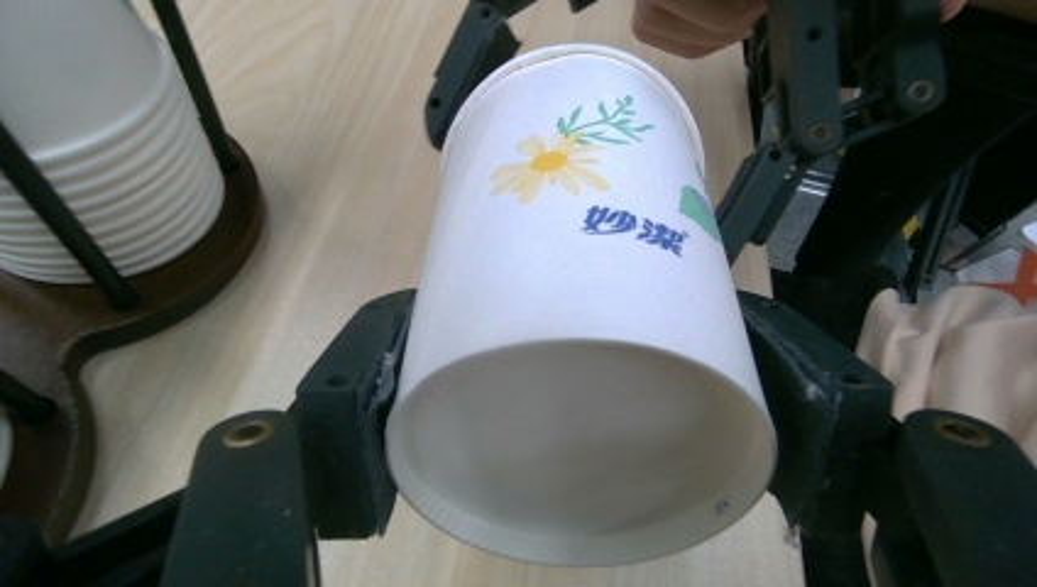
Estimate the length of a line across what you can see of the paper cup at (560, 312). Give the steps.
Real size ≈ 4.3 cm
Endpoints: (407, 351), (727, 271)
Size in pixels = √((727 − 407)² + (351 − 271)²) = 330 px
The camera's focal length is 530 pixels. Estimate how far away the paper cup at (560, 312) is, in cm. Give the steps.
Depth = focal length × real size / size in pixels = 530 × 4.3 / 330 = 6.9 cm
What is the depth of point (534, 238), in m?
0.07
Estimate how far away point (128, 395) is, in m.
0.16
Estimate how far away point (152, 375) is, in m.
0.17
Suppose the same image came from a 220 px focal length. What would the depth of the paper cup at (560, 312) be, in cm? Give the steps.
Depth = focal length × real size / size in pixels = 220 × 4.3 / 330 = 2.9 cm
